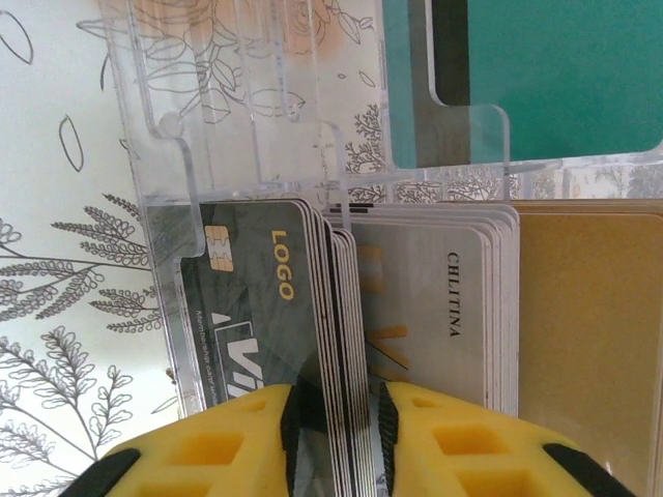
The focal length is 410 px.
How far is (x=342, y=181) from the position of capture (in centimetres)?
14.3

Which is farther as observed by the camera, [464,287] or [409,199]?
[409,199]

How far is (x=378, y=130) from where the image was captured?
156 mm

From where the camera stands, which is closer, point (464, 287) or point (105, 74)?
point (464, 287)

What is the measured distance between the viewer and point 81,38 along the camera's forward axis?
0.321 ft

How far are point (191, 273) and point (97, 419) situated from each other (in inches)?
1.93

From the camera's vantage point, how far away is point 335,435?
89mm

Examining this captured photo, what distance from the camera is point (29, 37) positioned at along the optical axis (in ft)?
0.303

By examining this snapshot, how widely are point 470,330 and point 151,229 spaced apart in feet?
0.289

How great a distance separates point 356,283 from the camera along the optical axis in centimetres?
8.2

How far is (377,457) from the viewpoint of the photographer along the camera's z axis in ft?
0.311

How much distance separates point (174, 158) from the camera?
0.374ft

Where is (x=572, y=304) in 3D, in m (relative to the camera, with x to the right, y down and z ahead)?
(0.044, 0.010, 0.073)

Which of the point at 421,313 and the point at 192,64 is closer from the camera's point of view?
the point at 421,313

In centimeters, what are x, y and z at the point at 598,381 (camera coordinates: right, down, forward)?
(4.8, 2.4, 7.3)

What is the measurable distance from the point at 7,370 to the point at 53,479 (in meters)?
0.033
